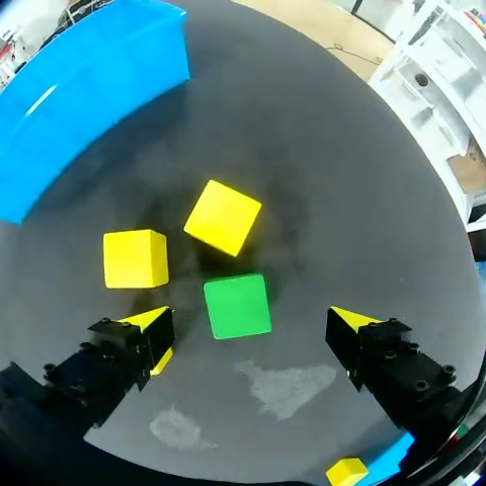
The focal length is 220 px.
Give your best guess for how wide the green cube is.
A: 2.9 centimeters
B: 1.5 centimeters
A

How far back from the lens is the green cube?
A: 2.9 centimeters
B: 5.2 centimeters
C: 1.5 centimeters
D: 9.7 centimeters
D

